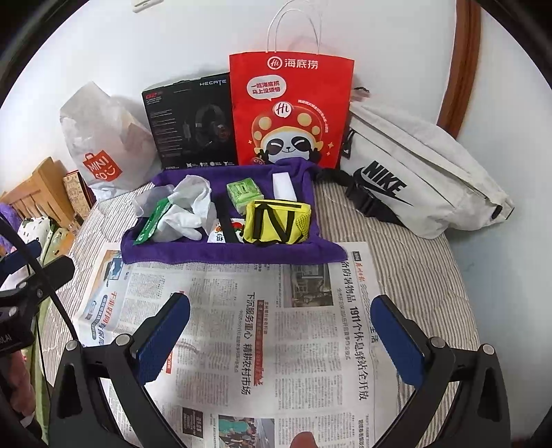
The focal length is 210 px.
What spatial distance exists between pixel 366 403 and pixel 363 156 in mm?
424

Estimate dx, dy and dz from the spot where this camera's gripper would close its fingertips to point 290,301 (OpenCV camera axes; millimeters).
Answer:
(13, 59, 165)

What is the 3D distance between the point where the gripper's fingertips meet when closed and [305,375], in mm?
168

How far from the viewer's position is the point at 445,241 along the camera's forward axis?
0.368 m

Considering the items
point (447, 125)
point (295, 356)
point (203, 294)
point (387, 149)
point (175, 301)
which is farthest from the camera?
point (447, 125)

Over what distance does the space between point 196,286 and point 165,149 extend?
357 millimetres

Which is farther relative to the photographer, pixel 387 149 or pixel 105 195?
pixel 105 195

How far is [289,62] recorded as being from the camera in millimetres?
292

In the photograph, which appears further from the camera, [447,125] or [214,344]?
[447,125]

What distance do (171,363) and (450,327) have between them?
1.445ft

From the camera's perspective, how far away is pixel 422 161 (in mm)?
297

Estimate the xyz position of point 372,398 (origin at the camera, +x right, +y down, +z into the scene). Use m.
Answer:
(0.119, 0.213, 0.193)

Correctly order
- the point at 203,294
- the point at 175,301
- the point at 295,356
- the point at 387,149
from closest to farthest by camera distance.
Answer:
the point at 175,301 < the point at 295,356 < the point at 203,294 < the point at 387,149

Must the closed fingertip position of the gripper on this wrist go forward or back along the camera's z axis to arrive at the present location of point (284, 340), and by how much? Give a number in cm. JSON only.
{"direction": "forward", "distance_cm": 12.5}

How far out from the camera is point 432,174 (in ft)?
0.942

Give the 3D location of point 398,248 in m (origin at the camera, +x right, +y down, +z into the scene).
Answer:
(0.221, 0.027, 0.352)

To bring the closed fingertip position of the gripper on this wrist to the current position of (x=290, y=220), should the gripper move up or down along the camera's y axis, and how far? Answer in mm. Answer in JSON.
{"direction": "up", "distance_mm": 59}

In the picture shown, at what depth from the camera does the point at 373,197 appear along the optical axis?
0.378 metres

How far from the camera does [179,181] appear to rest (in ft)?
1.447

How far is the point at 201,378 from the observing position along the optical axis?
0.212 metres

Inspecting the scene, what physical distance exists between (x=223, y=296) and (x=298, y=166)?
0.960 ft

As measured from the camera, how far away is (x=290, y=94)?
0.342 m

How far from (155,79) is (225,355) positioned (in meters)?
0.613

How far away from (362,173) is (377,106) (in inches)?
5.75

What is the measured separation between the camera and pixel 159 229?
31.3cm

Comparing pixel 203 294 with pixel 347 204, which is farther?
pixel 347 204

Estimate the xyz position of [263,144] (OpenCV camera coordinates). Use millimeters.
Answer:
(-37, -193, 424)
